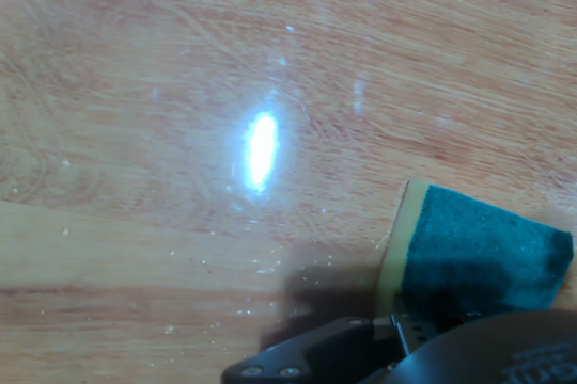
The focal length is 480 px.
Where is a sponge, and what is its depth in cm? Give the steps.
Position in the image: (474, 257)
Endpoints: (389, 244), (553, 299)
Size in pixels = √((553 − 389)² + (299 − 244)²) = 173 px
True size ≈ 8.1 cm
Depth = focal length × true size ÷ size in pixels = 480 × 8.1 ÷ 173 = 22.5 cm
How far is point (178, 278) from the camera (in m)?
0.216
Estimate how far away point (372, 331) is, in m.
0.135
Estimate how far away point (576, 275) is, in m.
0.236
